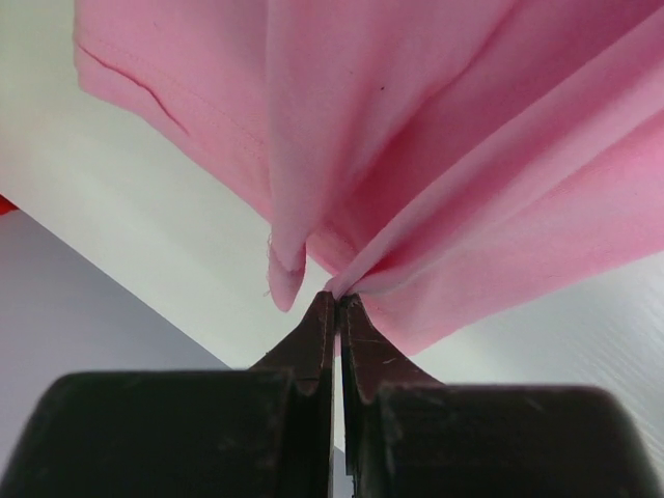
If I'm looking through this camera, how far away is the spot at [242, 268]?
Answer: roughly 9.3 in
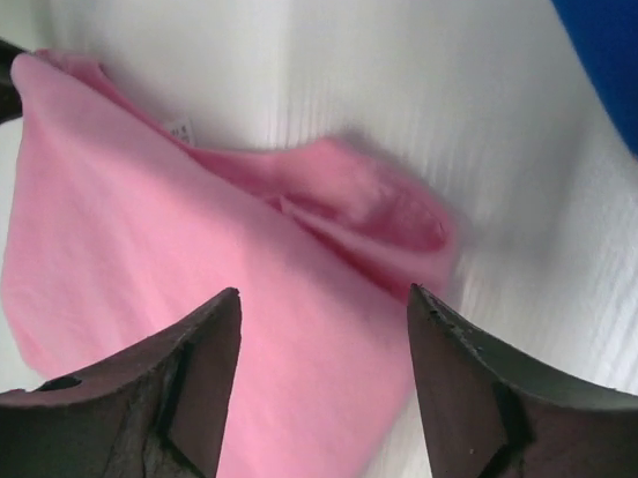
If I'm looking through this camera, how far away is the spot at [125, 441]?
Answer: roughly 2.4 in
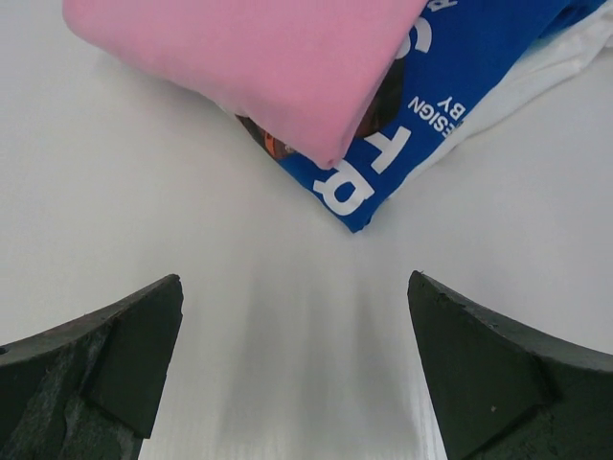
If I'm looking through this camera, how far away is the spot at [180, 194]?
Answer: roughly 9.9 in
